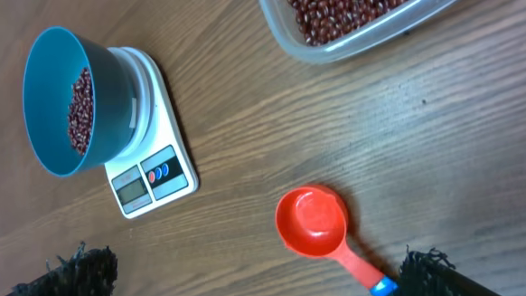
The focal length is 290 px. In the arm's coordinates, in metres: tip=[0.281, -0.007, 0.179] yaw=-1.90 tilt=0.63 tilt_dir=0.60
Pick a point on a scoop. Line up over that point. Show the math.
Scoop: pixel (312, 210)
Spot straight below the gripper: (369, 185)
Error right in the picture: about -0.047 m
Error up in the picture: about -0.026 m
Picture right, in the arm's axes = (cos(yaw), sin(yaw)) = (cos(-1.90), sin(-1.90)) = (-0.323, -0.946)
Picture up, in the arm's axes = (-sin(yaw), cos(yaw)) = (0.946, -0.323)
Move = error right * picture right + error up * picture up = -0.047 * (-0.323, -0.946) + (-0.026) * (0.946, -0.323) = (-0.009, 0.053) m
Goal = tip + move = (0.281, -0.007) + (-0.009, 0.053) = (0.272, 0.046) m
Length of the move = sqrt((-0.009)^2 + 0.053^2) = 0.054 m
Lined up already (within 0.02 m)? 0.054 >= 0.02, so no
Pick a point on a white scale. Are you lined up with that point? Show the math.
White scale: pixel (151, 174)
Spot straight below the gripper: (369, 185)
Error right in the picture: about -0.266 m
Error up in the picture: about -0.006 m (as if seen from straight overhead; perspective puts the point's pixel above the landing spot)
Picture right, in the arm's axes = (cos(yaw), sin(yaw)) = (cos(-1.90), sin(-1.90)) = (-0.323, -0.946)
Picture up, in the arm's axes = (-sin(yaw), cos(yaw)) = (0.946, -0.323)
Move = error right * picture right + error up * picture up = -0.266 * (-0.323, -0.946) + (-0.006) * (0.946, -0.323) = (0.080, 0.254) m
Goal = tip + move = (0.281, -0.007) + (0.080, 0.254) = (0.361, 0.247) m
Length of the move = sqrt(0.080^2 + 0.254^2) = 0.266 m
Lined up (within 0.02 m)? 0.266 >= 0.02, so no
